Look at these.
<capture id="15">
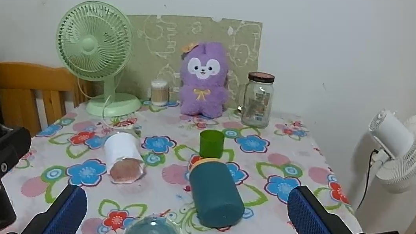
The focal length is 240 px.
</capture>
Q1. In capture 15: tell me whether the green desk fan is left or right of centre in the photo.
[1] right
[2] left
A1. [2]

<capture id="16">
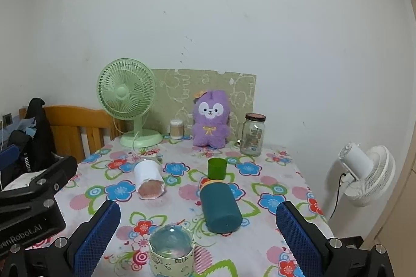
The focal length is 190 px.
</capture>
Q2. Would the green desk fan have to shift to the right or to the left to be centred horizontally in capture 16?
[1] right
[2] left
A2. [1]

